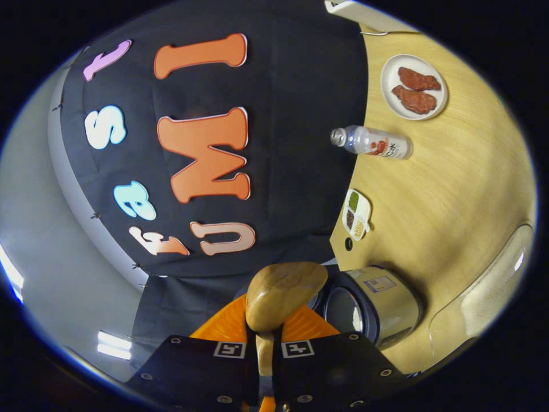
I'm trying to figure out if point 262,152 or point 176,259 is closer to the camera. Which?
Pretty sure it's point 262,152.
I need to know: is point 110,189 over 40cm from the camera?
Yep
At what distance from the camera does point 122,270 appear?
Close to 115.3cm.
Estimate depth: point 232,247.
Around 90.6cm.
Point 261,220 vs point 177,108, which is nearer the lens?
It's point 177,108.
